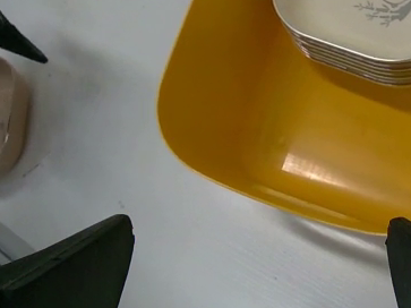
For the log: distance between the plastic bin at pixel (241, 117) and pixel (259, 151)? (in cm) Answer in JSON.
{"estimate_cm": 3.1}
Determine whether pixel (106, 5) is positioned at a distance of less than 100 centimeters from the camera. Answer in JSON.
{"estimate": true}
Could you check if pixel (158, 175) is closer to the camera than 30 centimeters? Answer in JSON.
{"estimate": false}
For my depth test, please say which of the plastic bin at pixel (241, 117) and pixel (98, 275) is the farther object. Answer in JSON.
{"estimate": "plastic bin at pixel (241, 117)"}
Depth to pixel (150, 234), please. (in cm) Answer in JSON.
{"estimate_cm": 40.5}
